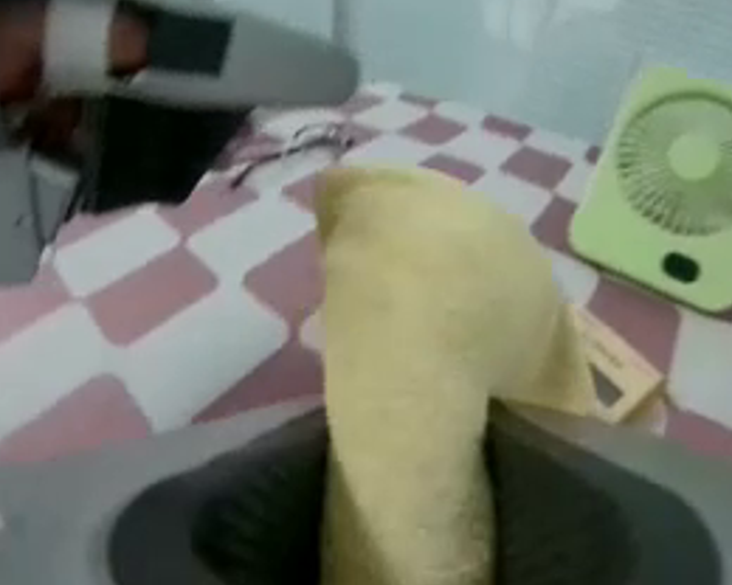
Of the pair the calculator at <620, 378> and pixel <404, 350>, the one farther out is the calculator at <620, 378>.
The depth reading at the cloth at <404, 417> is 4 inches.
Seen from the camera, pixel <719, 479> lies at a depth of 2 inches.
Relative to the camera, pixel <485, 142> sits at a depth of 17 inches.
